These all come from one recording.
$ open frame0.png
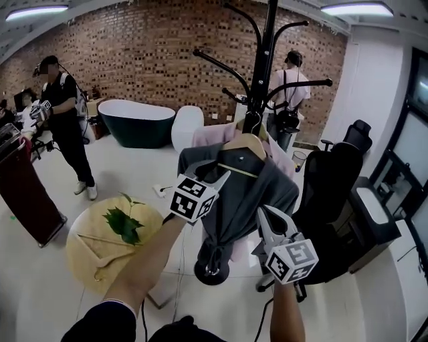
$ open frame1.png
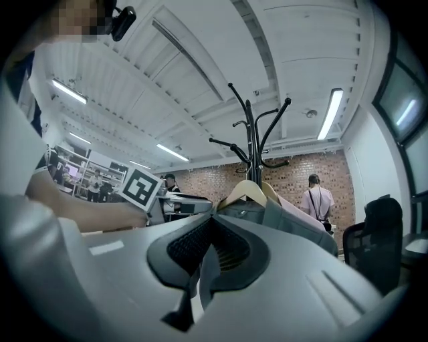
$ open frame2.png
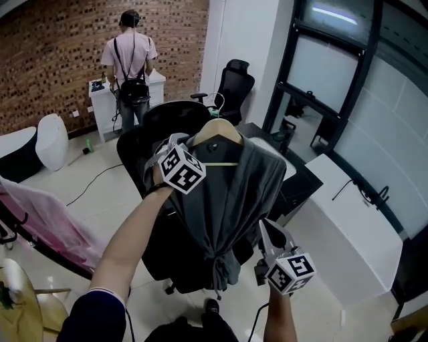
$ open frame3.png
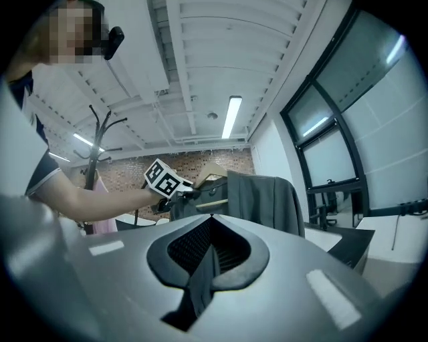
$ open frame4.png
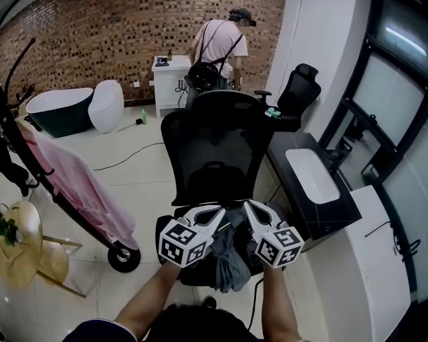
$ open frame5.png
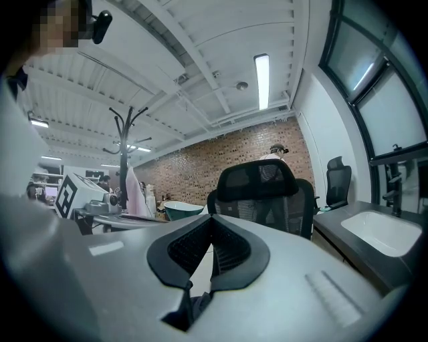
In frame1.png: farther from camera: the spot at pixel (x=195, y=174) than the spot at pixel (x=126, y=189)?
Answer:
Yes.
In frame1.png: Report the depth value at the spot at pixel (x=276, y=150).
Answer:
2.44 m.
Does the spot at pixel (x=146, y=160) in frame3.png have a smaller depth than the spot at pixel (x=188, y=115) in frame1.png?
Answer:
No.
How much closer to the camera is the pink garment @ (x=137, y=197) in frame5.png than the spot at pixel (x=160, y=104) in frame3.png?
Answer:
1.21 m.
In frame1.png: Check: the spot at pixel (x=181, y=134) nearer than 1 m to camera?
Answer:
No.
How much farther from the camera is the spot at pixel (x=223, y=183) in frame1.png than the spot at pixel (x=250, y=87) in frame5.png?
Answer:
1.33 m.
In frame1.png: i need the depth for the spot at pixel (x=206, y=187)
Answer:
3.33 m.
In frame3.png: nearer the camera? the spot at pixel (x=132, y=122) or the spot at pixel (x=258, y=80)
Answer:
The spot at pixel (x=258, y=80).
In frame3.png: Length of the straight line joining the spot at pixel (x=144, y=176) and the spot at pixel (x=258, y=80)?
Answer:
3.67 m.
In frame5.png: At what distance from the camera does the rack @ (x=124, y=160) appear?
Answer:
0.53 m.
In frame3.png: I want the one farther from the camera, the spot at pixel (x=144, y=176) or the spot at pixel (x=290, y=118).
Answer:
The spot at pixel (x=144, y=176).
